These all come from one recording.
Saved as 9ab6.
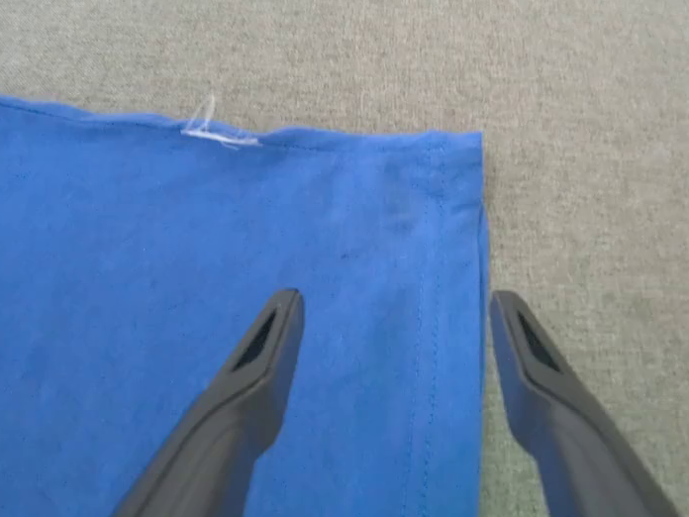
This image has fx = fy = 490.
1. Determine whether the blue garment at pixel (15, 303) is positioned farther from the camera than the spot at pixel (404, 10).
no
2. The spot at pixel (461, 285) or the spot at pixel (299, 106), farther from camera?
the spot at pixel (299, 106)
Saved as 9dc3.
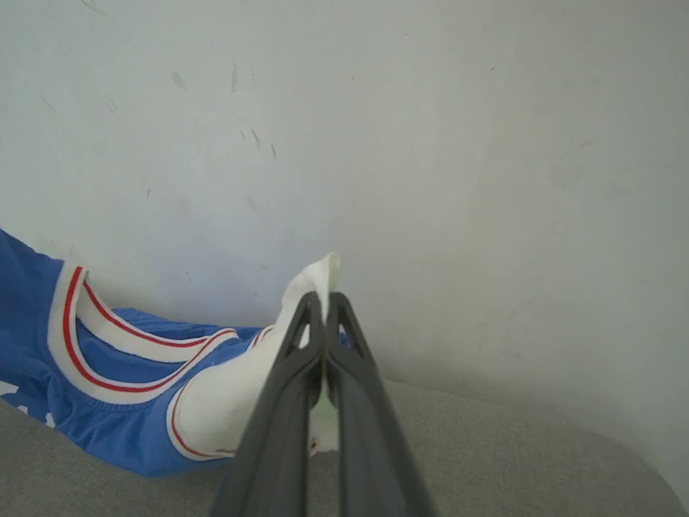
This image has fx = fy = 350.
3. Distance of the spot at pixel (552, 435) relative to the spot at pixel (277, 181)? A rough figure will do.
0.36 metres
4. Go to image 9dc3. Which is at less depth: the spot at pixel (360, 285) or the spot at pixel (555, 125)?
the spot at pixel (555, 125)
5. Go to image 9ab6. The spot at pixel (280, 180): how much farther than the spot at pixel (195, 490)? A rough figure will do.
0.10 metres
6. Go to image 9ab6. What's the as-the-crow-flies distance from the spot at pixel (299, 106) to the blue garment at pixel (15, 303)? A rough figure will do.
0.11 metres
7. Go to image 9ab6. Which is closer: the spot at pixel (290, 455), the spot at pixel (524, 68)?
the spot at pixel (290, 455)
